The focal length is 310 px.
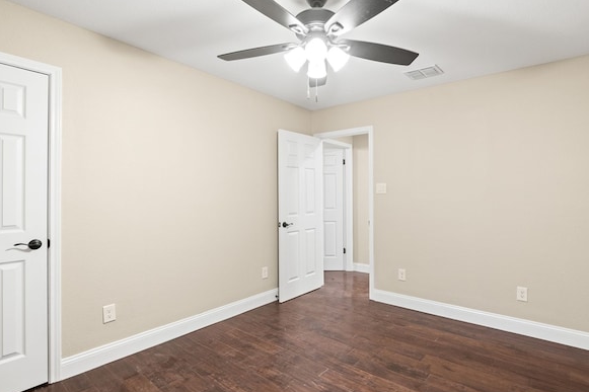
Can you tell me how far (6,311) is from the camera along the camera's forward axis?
6.77 feet

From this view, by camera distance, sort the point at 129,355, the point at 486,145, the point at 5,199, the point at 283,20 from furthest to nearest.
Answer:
the point at 486,145
the point at 129,355
the point at 5,199
the point at 283,20

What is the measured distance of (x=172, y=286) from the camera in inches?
115

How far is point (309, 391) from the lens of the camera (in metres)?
2.07

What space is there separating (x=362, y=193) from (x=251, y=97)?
2.68 m

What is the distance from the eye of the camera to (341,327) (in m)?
3.06

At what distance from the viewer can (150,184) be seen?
2.77m

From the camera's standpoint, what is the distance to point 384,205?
379cm

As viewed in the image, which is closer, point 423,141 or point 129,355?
point 129,355

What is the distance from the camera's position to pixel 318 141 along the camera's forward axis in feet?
14.4

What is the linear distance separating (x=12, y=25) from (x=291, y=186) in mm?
2772

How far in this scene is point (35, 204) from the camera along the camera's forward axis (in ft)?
7.14

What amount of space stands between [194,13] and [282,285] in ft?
9.51

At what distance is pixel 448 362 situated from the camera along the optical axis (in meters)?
2.40

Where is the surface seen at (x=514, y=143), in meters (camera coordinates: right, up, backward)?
(2.11, 0.50, -2.93)

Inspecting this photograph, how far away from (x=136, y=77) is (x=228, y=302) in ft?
7.64

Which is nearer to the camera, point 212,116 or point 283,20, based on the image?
point 283,20

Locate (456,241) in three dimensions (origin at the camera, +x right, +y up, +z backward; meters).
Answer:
(1.73, -0.49, -3.27)

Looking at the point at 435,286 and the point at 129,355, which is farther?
the point at 435,286

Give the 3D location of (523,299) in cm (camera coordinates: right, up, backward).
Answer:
(216, -97, -287)

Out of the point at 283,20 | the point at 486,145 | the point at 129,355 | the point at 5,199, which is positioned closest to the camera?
the point at 283,20

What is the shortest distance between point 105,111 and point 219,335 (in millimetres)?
2153

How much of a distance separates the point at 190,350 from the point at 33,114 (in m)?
2.10
